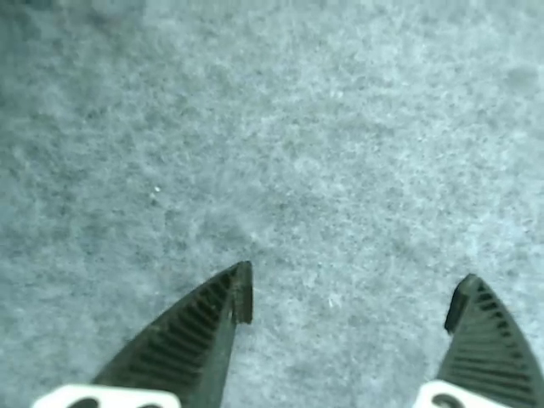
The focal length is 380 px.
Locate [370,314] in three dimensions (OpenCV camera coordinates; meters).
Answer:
(0.030, 0.038, 0.133)

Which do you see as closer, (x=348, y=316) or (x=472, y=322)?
(x=472, y=322)

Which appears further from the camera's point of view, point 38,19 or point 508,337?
point 38,19

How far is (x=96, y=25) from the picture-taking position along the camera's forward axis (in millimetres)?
123

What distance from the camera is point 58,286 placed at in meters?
0.12

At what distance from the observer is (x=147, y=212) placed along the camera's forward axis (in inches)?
4.92

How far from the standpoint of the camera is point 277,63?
0.425 feet

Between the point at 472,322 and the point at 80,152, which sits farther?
the point at 80,152

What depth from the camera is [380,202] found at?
5.24 inches

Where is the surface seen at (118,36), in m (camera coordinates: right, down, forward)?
(-0.053, -0.054, 0.124)

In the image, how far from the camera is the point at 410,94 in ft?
0.44

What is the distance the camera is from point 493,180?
0.14m

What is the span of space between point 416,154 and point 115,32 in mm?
108

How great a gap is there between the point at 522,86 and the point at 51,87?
6.35 inches

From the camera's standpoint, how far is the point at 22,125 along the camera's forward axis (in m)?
0.12

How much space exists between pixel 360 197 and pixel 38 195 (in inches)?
4.12

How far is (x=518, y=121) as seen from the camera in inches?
5.48

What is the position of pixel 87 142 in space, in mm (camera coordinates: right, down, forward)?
(-62, -20, 123)

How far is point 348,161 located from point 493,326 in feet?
0.21

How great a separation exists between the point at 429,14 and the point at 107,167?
4.80 inches
